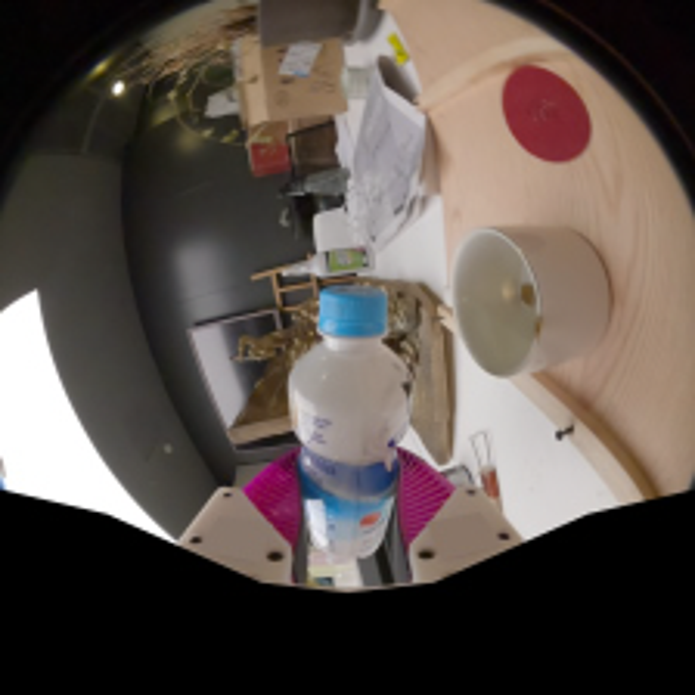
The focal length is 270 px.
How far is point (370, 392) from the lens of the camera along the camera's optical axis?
9.9cm

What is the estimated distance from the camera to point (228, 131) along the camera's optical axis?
1660 millimetres

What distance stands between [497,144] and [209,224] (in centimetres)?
243.5

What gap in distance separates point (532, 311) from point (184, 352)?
9.155 ft

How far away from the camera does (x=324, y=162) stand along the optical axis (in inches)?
70.84

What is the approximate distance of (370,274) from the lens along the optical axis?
73.3 cm

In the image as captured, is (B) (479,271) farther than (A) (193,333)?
No

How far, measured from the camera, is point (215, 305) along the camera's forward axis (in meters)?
2.237

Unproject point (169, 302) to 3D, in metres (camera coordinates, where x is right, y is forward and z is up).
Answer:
(-1.714, 2.141, 0.414)

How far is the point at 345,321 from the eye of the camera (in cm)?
9.8

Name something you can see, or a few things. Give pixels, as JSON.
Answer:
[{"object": "light table", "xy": [606, 466]}, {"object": "clear plastic water bottle", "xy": [349, 420]}, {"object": "white cup", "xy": [535, 296]}]

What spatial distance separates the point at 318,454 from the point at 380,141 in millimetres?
486

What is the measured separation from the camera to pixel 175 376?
239.4 centimetres

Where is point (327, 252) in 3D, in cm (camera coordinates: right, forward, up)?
(-5.4, 64.1, 23.0)

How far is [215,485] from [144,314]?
225.2cm

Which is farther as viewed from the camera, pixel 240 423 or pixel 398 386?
pixel 240 423

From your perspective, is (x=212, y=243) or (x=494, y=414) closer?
(x=494, y=414)

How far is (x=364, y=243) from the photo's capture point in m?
0.685
